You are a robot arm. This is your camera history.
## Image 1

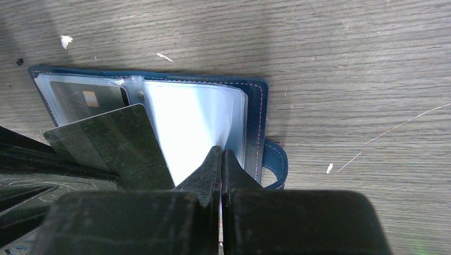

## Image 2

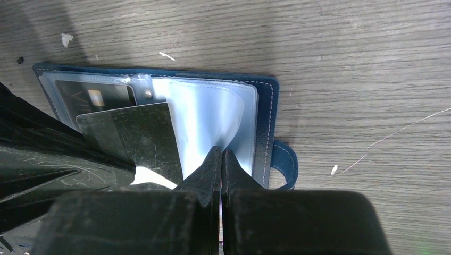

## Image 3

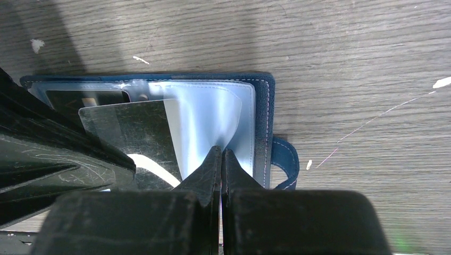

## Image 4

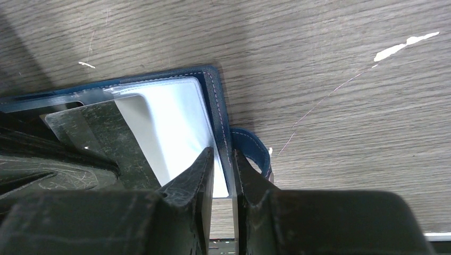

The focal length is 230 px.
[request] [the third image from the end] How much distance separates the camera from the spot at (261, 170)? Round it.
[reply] 15 cm
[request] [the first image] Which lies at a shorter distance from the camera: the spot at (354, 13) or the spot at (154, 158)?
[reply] the spot at (354, 13)
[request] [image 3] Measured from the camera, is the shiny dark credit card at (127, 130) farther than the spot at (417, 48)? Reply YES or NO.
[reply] YES
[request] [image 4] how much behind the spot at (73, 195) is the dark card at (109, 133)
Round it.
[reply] 12 cm
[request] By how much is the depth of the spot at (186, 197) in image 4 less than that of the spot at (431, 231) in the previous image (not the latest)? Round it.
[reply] 10 cm
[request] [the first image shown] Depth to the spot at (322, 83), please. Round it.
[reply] 12 cm
